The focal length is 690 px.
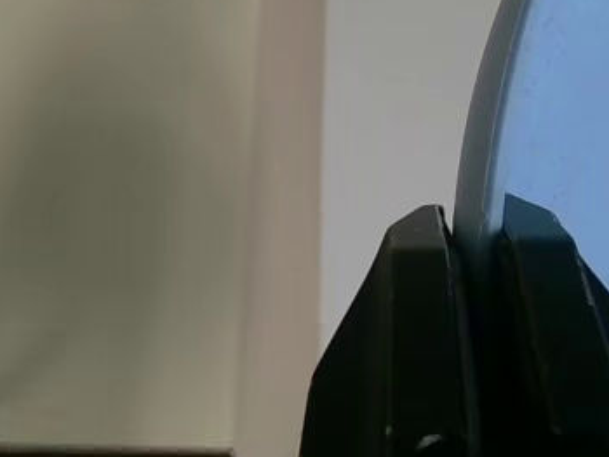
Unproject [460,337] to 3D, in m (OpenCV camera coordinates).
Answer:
(0.015, 0.011, 0.068)

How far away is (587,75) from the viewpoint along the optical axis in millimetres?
116

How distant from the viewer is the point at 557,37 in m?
0.11

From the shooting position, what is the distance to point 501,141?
7.9cm

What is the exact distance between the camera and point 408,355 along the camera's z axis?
6.6cm

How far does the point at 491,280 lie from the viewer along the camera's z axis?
0.08m

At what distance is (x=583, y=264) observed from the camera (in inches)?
2.87

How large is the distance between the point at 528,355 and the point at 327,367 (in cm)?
2.0

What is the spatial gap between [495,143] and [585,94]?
4.8 cm

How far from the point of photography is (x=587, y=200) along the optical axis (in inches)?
4.59

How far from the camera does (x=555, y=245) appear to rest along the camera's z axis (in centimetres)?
7.4

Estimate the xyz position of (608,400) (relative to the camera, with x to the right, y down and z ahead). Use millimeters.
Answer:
(28, 16, 61)

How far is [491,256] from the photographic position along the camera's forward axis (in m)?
0.08

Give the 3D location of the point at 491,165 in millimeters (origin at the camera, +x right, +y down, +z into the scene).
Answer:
(22, -7, 79)
